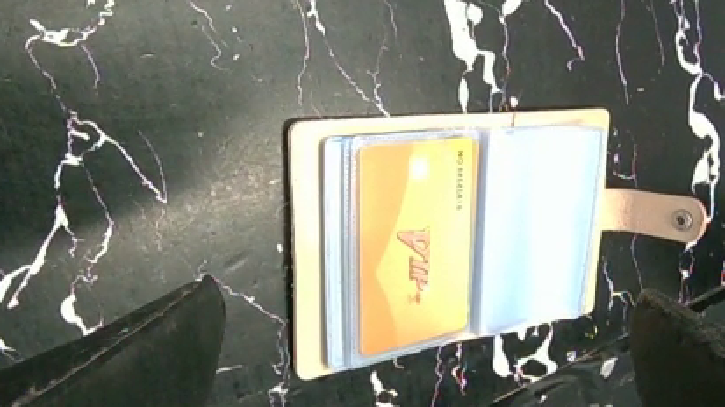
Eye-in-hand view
The horizontal direction the blue-grey card near (538, 223) must move in the image to reach the card holder near (313, 244) is left.
Carrying the blue-grey card near (538, 223) to the orange card near (415, 244) means a horizontal move to the left in the frame.
